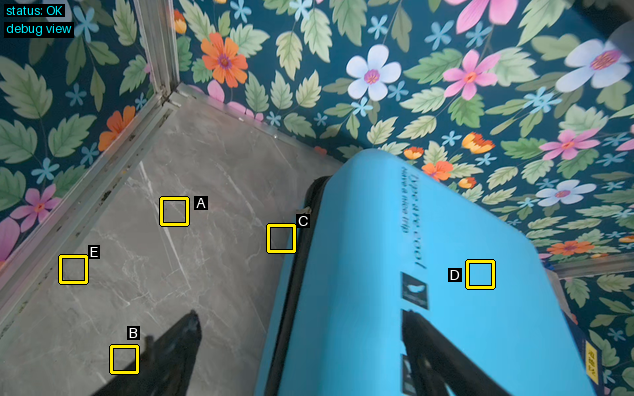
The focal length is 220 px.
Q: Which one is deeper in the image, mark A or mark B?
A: Mark A.
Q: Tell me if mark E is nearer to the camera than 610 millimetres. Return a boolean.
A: True
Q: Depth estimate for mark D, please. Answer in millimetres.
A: Roughly 215 millimetres.
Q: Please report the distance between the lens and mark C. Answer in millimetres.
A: Roughly 388 millimetres.
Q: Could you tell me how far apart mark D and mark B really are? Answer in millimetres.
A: Roughly 399 millimetres.
